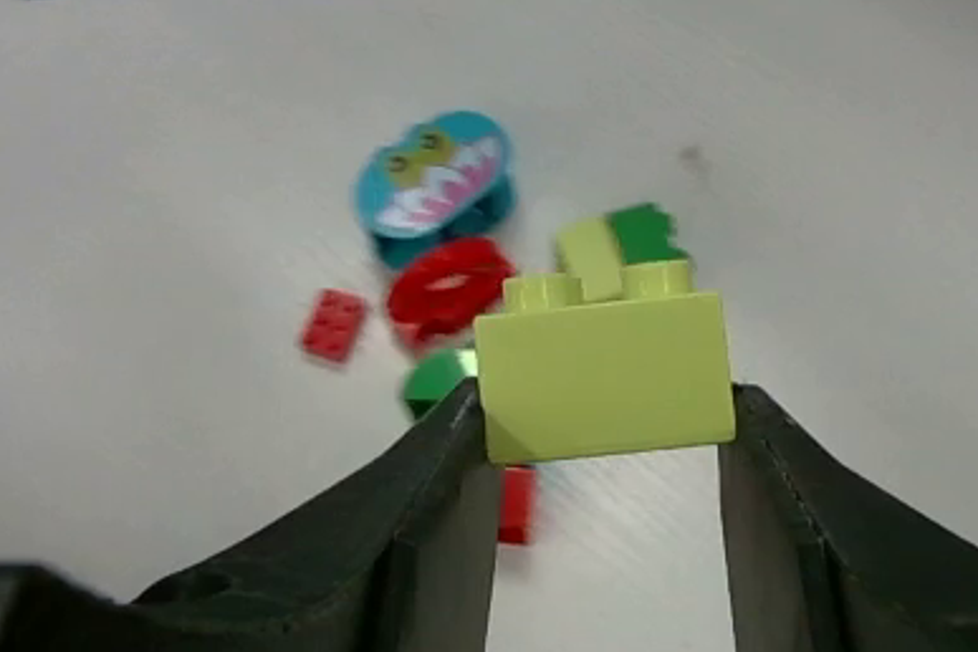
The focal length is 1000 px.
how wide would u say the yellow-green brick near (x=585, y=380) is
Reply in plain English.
The width of the yellow-green brick near (x=585, y=380) is 0.7 inches.

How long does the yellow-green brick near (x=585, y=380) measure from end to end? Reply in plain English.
At full length, the yellow-green brick near (x=585, y=380) measures close to 1.2 inches.

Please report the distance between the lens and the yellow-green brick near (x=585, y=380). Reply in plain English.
Seen from the camera, the yellow-green brick near (x=585, y=380) lies at a depth of 4.9 inches.

